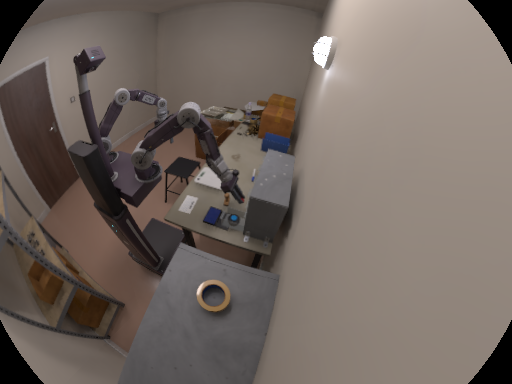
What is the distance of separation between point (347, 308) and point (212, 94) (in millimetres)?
3588

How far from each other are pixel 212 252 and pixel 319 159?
4.446 ft

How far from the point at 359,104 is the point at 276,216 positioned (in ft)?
1.771

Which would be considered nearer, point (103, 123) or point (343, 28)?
point (343, 28)

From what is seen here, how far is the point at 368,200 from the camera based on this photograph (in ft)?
0.670

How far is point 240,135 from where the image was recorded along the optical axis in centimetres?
166.5

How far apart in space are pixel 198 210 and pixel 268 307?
65.0 cm

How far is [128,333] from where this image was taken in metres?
0.796

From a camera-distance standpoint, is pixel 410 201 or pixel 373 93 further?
pixel 373 93

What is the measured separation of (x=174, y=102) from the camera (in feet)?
10.450

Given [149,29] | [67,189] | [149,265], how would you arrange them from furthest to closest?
[149,29], [67,189], [149,265]

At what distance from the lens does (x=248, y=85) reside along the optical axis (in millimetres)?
2692

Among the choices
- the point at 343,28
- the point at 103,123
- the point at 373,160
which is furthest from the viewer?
the point at 103,123

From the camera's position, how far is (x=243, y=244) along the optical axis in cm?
84.8

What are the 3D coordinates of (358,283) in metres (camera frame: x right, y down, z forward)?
(0.125, 0.111, 0.163)

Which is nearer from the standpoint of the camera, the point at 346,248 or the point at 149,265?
the point at 346,248

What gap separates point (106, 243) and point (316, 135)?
212.3cm

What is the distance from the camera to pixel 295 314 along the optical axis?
31.1 centimetres

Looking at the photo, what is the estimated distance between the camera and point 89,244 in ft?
3.986

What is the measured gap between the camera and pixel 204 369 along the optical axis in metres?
0.318

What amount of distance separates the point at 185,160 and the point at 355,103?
1740mm

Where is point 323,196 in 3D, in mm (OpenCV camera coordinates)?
(171, 11, 415)

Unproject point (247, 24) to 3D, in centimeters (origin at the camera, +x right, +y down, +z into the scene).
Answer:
(-14.1, -277.8, 189.5)
